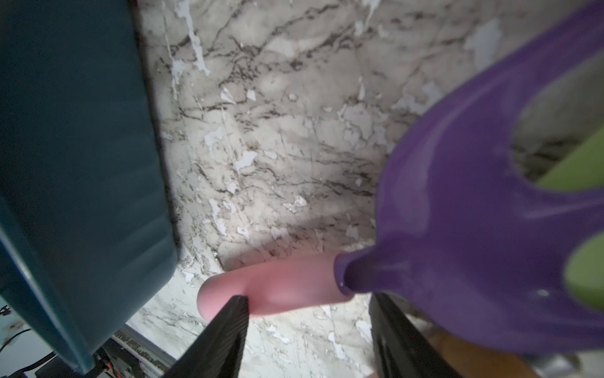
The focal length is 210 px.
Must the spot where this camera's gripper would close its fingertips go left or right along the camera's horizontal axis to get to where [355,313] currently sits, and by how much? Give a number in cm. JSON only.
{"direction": "right", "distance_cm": 2.2}

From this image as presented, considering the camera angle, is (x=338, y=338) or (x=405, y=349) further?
(x=338, y=338)

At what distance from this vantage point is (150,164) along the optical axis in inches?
4.63

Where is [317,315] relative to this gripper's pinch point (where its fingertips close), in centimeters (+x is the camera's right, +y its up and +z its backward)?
(0.3, -1.7, -2.6)

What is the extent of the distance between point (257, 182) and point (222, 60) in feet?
0.168

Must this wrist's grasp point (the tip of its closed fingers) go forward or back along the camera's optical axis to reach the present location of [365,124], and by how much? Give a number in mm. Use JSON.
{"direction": "back", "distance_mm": 19}

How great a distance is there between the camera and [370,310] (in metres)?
0.098

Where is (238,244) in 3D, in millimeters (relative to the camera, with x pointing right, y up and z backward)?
(-39, -32, -127)

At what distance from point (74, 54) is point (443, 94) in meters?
0.131

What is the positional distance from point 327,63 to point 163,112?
0.093 m

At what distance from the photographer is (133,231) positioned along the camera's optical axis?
0.112 metres

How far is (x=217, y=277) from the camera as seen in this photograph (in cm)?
11.4

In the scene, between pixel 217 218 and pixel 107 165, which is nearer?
pixel 107 165

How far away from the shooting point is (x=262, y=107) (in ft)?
0.292

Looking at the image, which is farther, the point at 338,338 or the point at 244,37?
the point at 338,338

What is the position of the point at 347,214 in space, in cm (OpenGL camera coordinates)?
(1.9, -1.1, -9.0)

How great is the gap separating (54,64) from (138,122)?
3.4cm

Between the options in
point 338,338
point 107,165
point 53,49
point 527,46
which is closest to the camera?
point 527,46

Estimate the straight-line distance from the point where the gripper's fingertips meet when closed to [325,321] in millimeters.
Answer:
32

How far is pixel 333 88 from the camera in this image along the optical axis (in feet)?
0.247

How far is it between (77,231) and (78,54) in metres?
0.065

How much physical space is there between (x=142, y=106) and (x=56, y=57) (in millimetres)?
34

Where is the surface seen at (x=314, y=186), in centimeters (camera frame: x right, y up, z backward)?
(0.5, 0.0, -9.2)

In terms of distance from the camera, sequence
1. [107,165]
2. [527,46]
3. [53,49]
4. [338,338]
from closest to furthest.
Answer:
[527,46] → [53,49] → [107,165] → [338,338]

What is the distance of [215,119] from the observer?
0.331 ft

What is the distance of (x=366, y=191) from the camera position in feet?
0.274

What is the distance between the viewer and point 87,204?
89 millimetres
